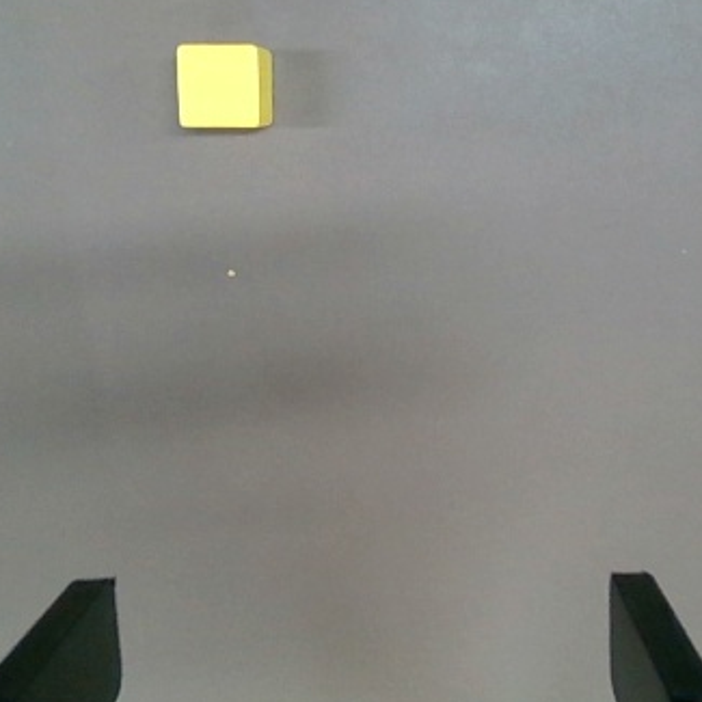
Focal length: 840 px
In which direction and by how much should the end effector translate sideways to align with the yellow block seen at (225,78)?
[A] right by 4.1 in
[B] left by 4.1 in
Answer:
B
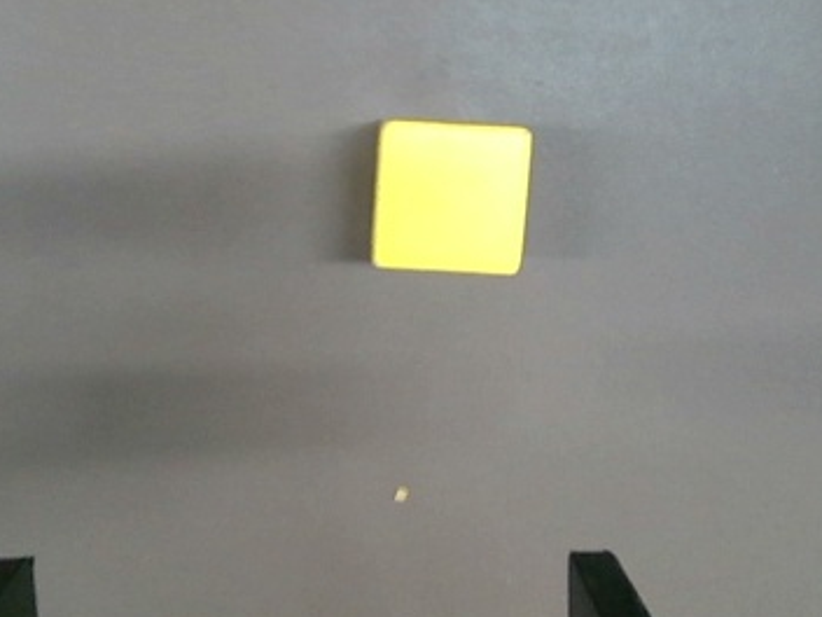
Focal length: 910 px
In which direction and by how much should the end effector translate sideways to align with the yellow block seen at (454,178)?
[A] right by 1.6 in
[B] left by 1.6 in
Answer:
A
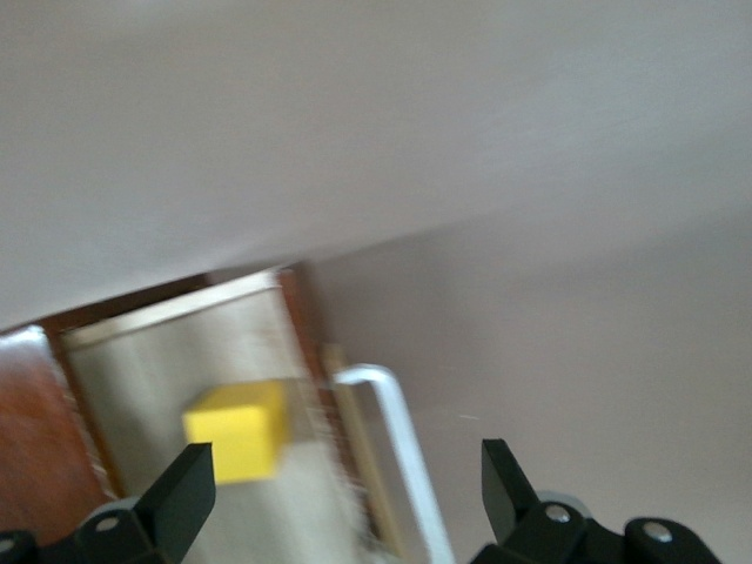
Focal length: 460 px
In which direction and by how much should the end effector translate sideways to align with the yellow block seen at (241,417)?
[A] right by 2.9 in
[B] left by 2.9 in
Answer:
B
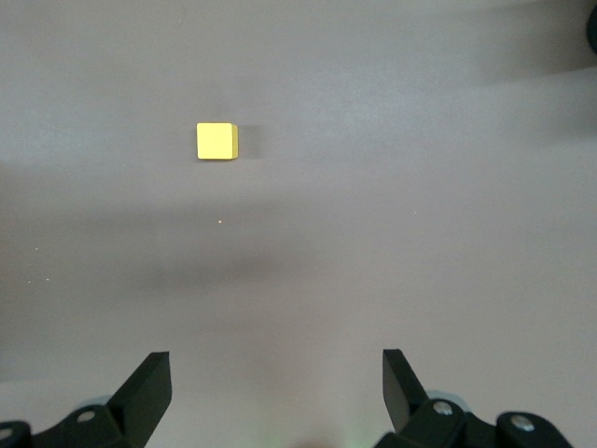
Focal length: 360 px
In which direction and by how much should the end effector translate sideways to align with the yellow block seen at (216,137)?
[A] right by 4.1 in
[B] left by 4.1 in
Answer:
B
